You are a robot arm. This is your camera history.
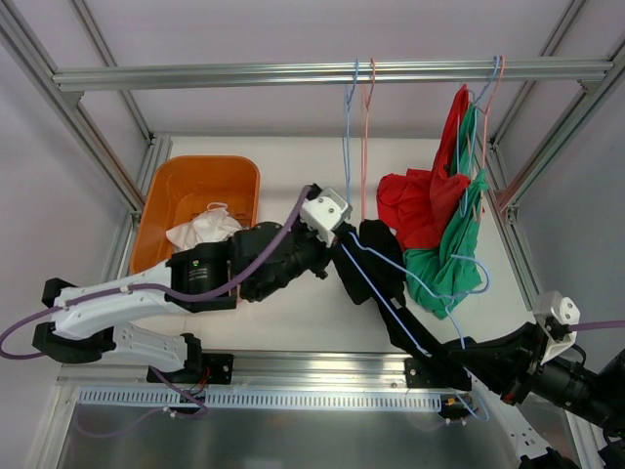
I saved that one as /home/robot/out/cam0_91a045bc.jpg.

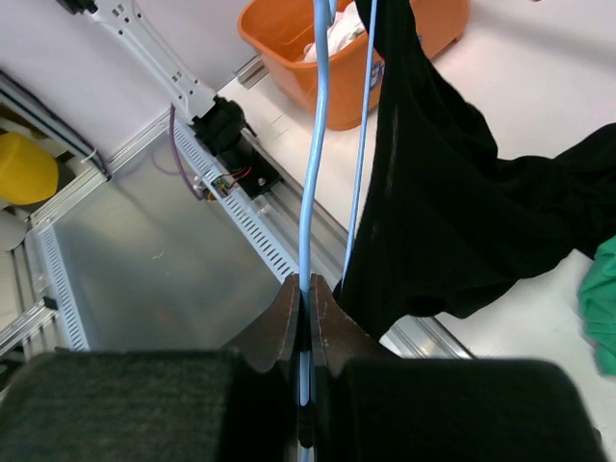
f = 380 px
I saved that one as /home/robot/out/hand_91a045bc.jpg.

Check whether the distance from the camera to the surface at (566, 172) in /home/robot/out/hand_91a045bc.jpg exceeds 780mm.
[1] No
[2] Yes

[1] No

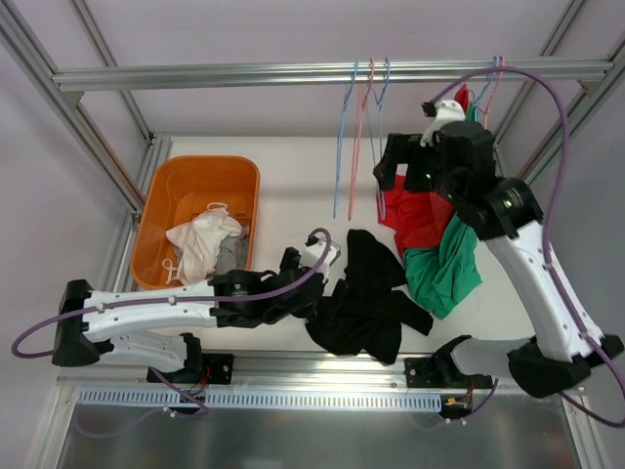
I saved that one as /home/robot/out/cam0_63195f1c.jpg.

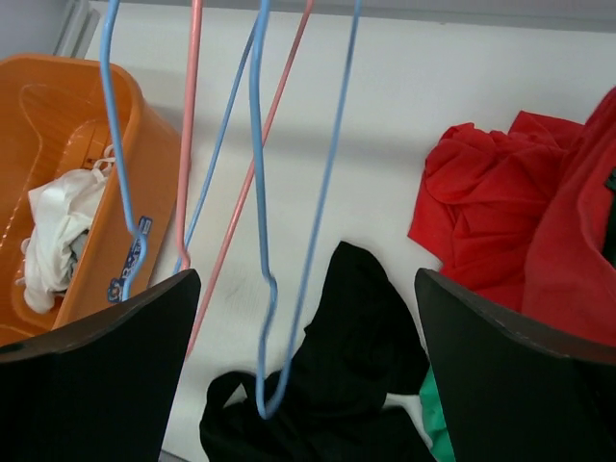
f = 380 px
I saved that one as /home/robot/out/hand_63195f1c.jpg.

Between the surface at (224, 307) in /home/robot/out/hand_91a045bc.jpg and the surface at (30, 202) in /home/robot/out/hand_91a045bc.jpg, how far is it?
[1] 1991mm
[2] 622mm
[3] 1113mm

[1] 1991mm

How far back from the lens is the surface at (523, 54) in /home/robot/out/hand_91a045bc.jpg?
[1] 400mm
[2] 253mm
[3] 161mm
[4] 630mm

[4] 630mm

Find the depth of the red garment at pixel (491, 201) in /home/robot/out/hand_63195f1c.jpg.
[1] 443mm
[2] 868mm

[1] 443mm

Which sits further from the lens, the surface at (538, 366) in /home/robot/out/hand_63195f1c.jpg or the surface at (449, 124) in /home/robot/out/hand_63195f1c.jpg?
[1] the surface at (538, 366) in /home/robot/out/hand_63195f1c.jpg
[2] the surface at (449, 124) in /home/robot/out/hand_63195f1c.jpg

[2] the surface at (449, 124) in /home/robot/out/hand_63195f1c.jpg

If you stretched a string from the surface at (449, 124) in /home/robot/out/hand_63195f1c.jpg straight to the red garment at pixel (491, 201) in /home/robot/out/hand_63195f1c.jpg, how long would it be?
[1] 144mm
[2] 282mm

[1] 144mm

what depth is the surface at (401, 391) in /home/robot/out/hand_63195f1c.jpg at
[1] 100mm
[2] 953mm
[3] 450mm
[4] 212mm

[3] 450mm

